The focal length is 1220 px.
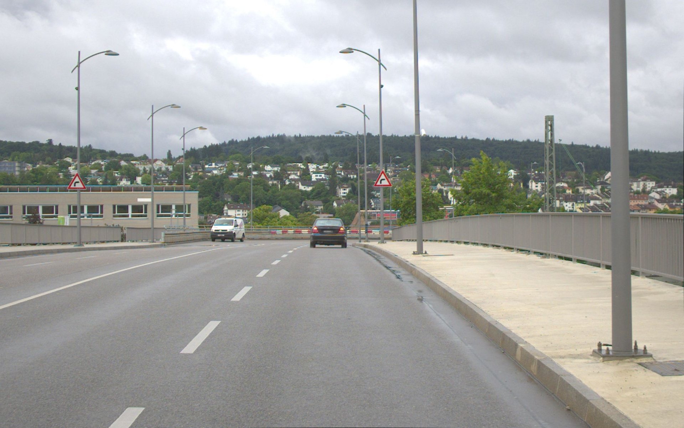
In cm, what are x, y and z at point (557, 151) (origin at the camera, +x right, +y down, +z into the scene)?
(1267, -339, 7106)

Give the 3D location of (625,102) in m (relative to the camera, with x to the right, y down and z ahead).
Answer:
(2.29, -0.85, 9.81)

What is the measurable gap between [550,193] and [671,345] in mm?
67554

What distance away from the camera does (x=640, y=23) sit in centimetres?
992

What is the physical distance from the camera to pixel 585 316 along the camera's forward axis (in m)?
13.9

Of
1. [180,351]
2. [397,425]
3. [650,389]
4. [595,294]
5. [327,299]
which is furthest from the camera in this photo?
[327,299]

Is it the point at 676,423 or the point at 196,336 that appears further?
the point at 196,336

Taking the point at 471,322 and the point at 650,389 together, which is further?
the point at 471,322

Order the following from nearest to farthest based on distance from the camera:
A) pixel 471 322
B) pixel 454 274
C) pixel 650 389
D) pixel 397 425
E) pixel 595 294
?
pixel 397 425, pixel 650 389, pixel 471 322, pixel 595 294, pixel 454 274

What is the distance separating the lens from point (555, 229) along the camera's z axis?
2689 cm

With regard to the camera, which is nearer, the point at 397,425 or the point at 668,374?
the point at 397,425

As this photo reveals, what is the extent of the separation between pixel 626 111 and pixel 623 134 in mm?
190

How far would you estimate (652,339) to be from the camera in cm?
1178

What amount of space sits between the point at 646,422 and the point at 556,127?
64.4 meters

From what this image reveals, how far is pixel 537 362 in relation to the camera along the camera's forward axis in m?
10.5

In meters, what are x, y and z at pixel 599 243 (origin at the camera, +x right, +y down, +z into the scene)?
(4.73, 0.61, 22.25)

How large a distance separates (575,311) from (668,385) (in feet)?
17.2

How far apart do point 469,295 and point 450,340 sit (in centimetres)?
378

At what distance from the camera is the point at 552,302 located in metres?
15.7

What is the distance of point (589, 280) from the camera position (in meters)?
19.2

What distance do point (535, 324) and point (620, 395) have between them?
14.9 ft

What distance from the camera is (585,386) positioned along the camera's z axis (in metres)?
9.16

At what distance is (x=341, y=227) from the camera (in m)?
54.9
